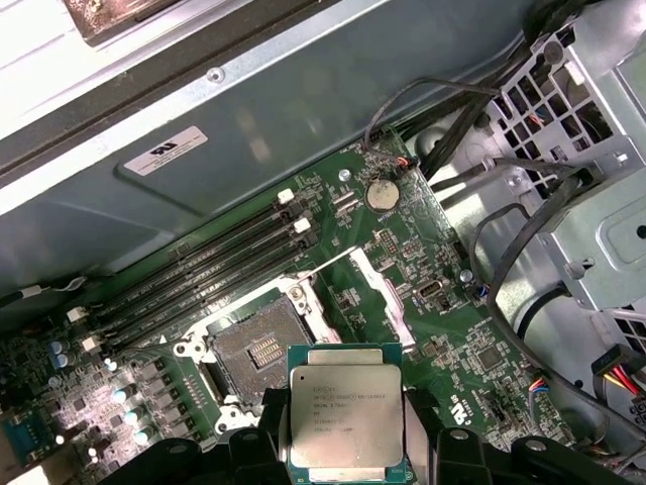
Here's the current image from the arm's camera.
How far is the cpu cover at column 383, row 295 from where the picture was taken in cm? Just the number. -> 25.3
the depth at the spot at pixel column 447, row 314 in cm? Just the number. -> 25.3
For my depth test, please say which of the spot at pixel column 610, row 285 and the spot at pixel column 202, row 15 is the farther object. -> spot at pixel column 202, row 15
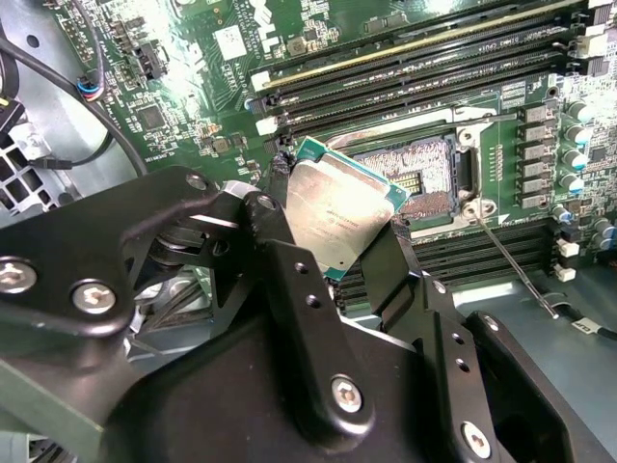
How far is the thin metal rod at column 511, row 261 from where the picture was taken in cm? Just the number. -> 23.9
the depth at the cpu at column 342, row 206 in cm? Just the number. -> 14.2
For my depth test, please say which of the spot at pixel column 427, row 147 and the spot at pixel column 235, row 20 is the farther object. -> spot at pixel column 427, row 147
